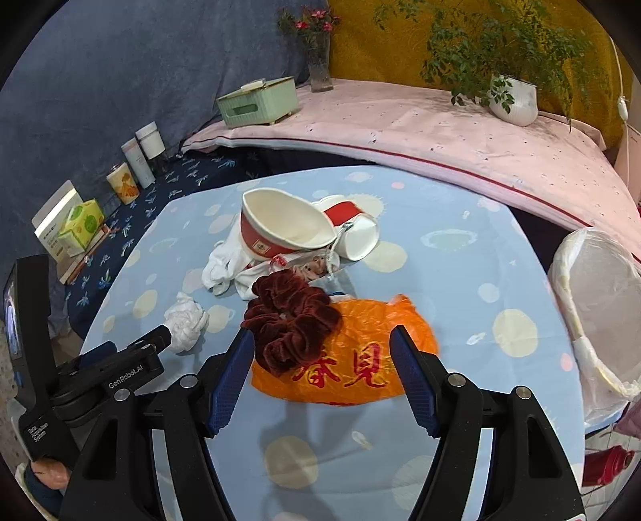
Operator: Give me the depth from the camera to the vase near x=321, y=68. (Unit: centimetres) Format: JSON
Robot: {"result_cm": 77.7}
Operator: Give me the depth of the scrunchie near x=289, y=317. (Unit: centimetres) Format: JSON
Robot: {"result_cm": 16.8}
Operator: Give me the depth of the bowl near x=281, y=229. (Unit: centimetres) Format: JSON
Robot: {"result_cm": 20.8}
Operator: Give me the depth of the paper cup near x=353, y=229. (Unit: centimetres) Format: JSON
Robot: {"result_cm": 24.1}
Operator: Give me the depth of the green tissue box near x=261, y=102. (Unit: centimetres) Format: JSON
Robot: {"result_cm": 49.0}
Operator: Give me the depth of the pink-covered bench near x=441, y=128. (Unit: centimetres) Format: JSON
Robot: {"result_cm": 40.7}
